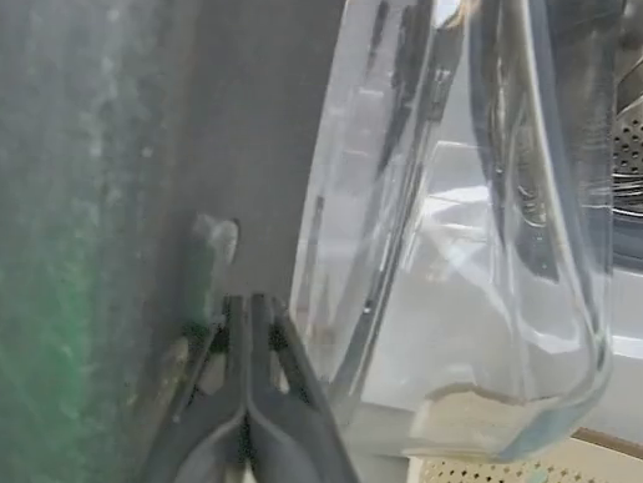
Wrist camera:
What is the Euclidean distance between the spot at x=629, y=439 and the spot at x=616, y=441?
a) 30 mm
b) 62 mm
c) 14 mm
a
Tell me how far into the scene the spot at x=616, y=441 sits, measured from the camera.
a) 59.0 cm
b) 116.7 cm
a
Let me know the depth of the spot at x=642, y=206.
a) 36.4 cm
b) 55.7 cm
b
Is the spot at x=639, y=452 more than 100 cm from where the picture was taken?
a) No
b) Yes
a
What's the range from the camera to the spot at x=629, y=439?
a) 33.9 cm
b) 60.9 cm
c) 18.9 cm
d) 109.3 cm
b
